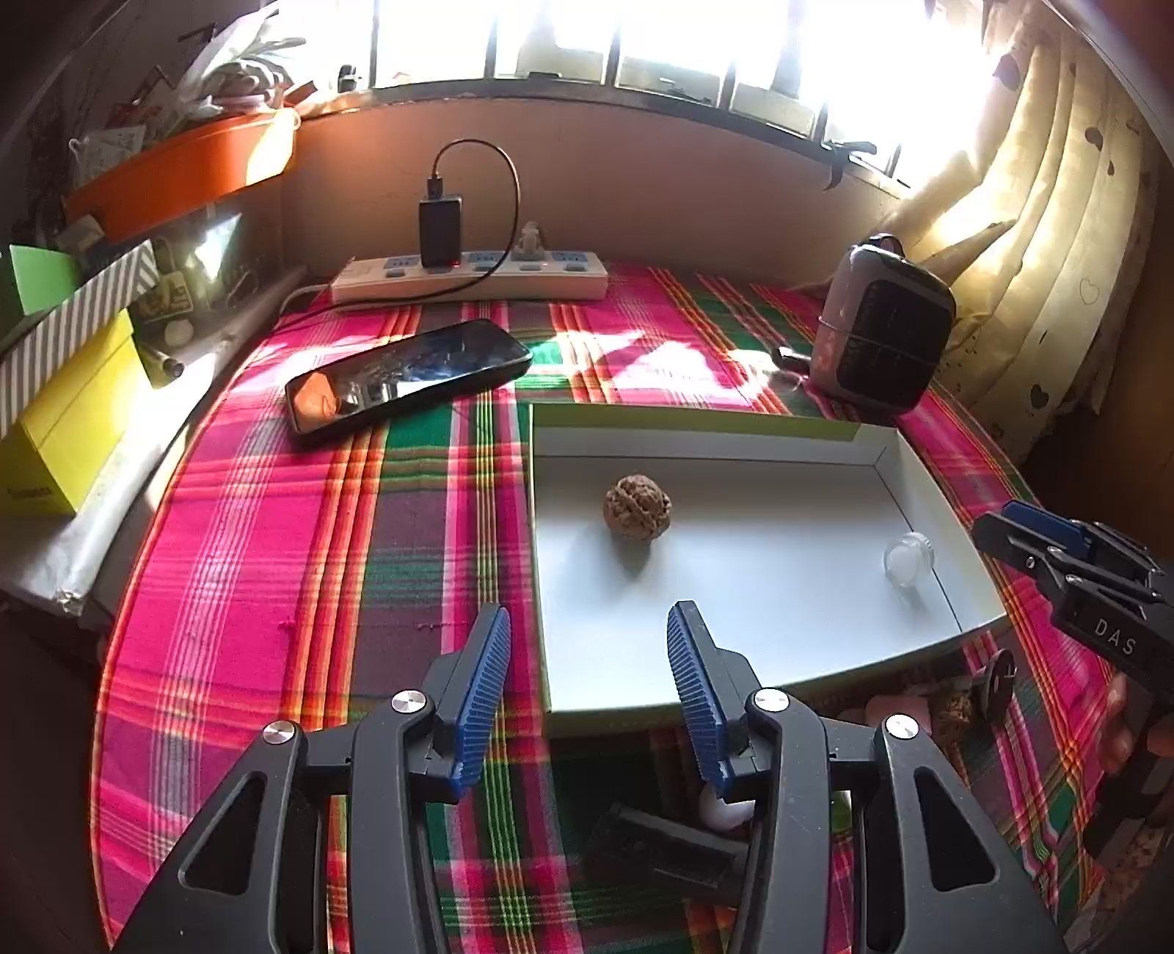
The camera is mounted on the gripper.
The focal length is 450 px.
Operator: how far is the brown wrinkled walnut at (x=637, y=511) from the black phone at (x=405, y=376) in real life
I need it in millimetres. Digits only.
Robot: 172
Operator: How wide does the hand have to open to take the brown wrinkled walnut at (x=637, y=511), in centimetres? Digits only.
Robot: 2.9
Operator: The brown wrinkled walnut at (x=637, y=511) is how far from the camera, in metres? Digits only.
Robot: 0.190
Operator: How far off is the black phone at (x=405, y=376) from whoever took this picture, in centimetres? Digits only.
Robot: 25.9
